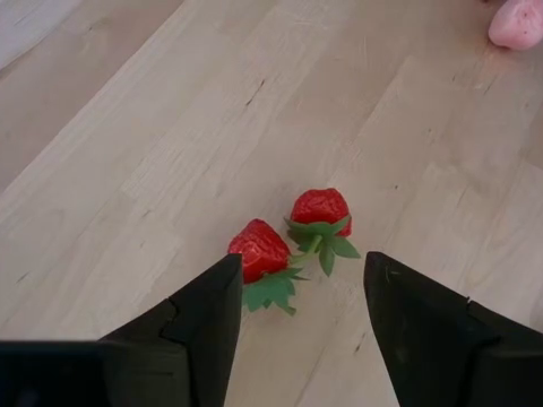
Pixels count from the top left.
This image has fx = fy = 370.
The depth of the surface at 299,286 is 7.7 inches.
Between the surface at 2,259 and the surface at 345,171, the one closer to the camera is the surface at 2,259.
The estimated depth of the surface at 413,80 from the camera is 9.6 inches.
